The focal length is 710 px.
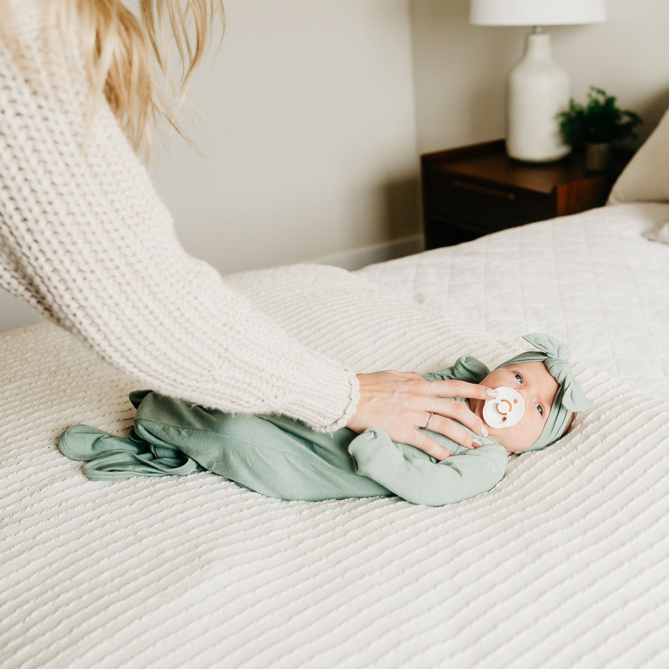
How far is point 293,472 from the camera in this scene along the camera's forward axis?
984mm

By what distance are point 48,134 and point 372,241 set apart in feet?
9.42

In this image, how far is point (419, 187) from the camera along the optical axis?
3.55 meters

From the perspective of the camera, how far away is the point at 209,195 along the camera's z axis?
302cm

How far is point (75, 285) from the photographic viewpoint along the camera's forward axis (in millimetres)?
729

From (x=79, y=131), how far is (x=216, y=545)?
1.60 ft

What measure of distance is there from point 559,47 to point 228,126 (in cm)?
133

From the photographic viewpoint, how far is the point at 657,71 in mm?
2312

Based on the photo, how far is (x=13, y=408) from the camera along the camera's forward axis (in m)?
1.20

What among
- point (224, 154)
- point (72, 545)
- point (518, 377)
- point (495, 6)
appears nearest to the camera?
point (72, 545)

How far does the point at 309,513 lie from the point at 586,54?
222cm

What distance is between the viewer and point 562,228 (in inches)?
73.6

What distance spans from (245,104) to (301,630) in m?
2.58

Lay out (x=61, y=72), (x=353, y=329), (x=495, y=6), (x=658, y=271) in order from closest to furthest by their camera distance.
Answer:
(x=61, y=72) < (x=353, y=329) < (x=658, y=271) < (x=495, y=6)

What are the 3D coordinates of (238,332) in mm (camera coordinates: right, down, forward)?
(-115, -2, 855)

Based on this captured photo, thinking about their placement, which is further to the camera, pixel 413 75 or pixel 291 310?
pixel 413 75

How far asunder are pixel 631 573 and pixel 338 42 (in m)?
2.79

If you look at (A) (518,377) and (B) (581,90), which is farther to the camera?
(B) (581,90)

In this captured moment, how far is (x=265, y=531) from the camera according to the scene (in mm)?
897

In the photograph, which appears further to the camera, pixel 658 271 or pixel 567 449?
pixel 658 271

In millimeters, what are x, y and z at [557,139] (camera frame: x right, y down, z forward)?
(783, -685, 2492)

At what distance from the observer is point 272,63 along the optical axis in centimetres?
297

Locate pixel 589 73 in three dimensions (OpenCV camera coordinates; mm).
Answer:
(916, -936, 2553)
